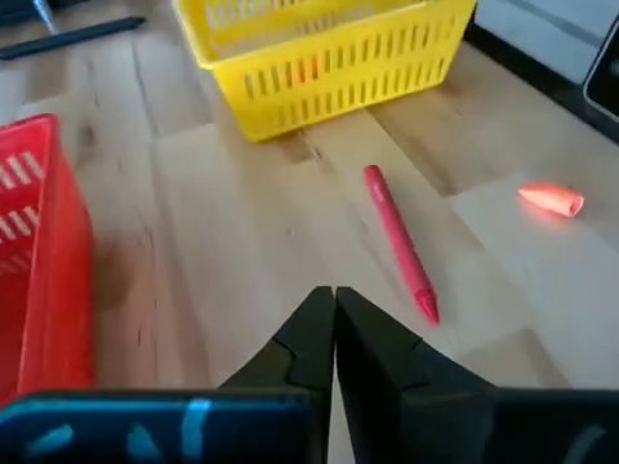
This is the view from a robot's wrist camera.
(1) Which is nearer in depth, the spot at (226,43) or the counter at (210,232)? Tell me briefly.
Solution: The closer one is the counter at (210,232).
(2) Taking 29 cm as the threshold, is the red crayon at (401,241) beyond it from the camera? (Y/N)
Solution: N
(3) Estimate the distance from the camera to the spot at (442,52). Tell me briefly.
Solution: Approximately 23.0 cm.
(4) Give me the range from the camera to the spot at (271,204). Tell me briefly.
Solution: The camera is 20.7 cm from the spot at (271,204).
(5) What's the camera depth reading for the spot at (538,31)? Tell me briefly.
Solution: 27.4 cm or so.
(6) So how far away from us is the spot at (600,195) in this picture? Tell me briefly.
Solution: About 18.7 cm from the camera.
(7) How far into the scene is the spot at (13,169), counting from the camera? Tell me briefly.
Solution: 18.5 cm.
